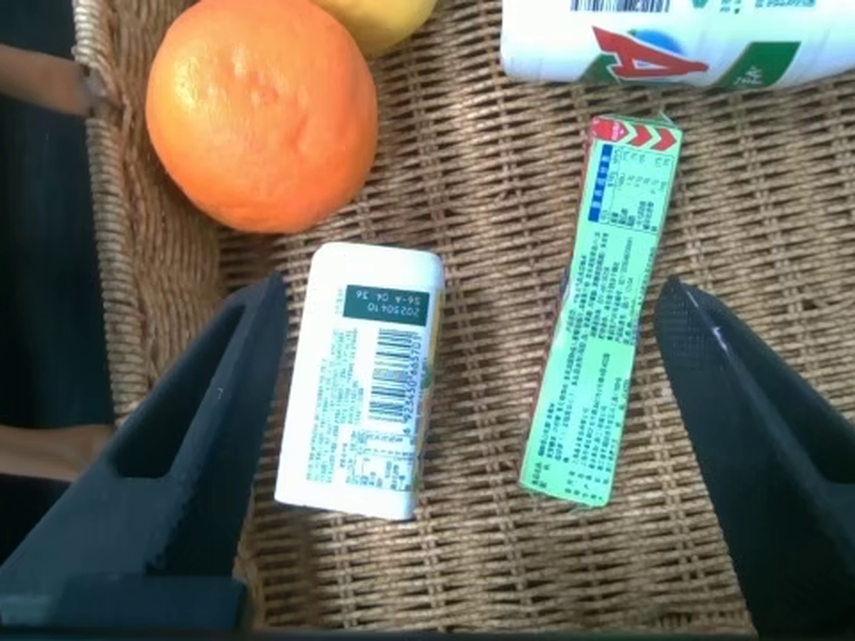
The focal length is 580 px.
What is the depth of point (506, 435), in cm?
21.0
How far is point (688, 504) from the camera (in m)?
0.199
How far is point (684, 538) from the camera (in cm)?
19.8
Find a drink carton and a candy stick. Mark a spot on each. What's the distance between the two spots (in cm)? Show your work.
Drink carton: pixel (364, 378), depth ≈ 17.0 cm
Candy stick: pixel (599, 307), depth ≈ 18.8 cm
Difference across the image ≈ 7.7 cm
Depth difference = 18.8 - 17.0 = 1.8 cm
Distance = √(difference across the image² + depth difference²) = √(7.7² + 1.8²) = 7.9 cm
